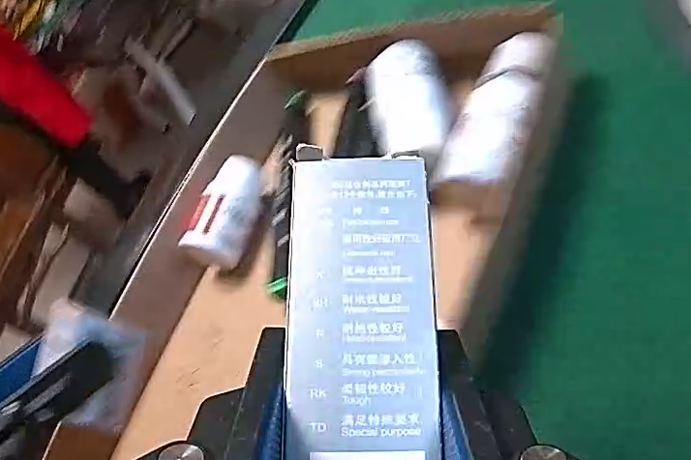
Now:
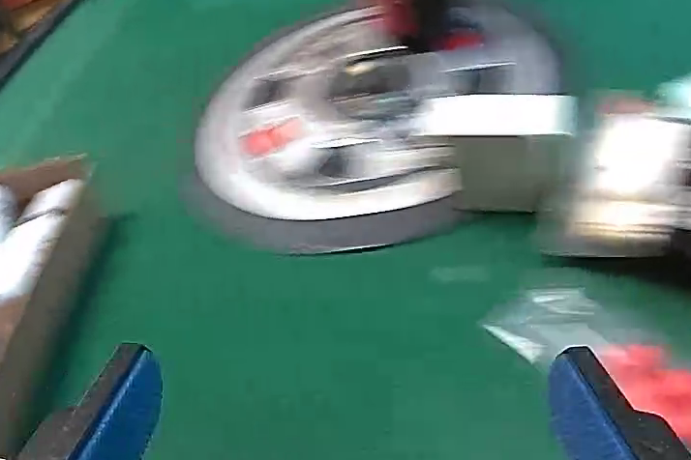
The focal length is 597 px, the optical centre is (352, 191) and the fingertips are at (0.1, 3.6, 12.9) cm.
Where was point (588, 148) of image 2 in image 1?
out of view
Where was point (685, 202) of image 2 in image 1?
out of view
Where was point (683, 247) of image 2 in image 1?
out of view
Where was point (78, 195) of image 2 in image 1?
[549, 53]
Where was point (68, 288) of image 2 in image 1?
[542, 167]
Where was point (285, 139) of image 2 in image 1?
out of view
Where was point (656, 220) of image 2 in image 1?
out of view
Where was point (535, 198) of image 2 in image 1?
out of view
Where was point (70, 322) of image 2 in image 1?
[544, 208]
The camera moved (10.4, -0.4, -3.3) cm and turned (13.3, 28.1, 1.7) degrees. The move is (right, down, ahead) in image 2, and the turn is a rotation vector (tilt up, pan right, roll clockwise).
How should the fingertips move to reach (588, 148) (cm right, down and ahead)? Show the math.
In image 1: out of view, so can't triangulate
Depth by eye ≈ 22.4 cm
Right of the camera ≈ 9.4 cm
Down from the camera ≈ -1.7 cm
From the fingertips = (right, down, depth) − fingertips = (9.4, -1.7, 22.4) − (0.1, 3.6, 12.9) = (9.3, -5.3, 9.5) cm
If I closed now, would that point be between the fingertips? no
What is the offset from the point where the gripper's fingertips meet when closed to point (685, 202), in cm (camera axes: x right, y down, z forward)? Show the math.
In image 1: out of view, so can't triangulate
Depth by eye ≈ 18.3 cm
Right of the camera ≈ 11.5 cm
Down from the camera ≈ 0.4 cm
From the fingertips = (right, down, depth) − fingertips = (11.5, 0.4, 18.3) − (0.1, 3.6, 12.9) = (11.4, -3.2, 5.4) cm
If I closed now, would that point be between the fingertips? no
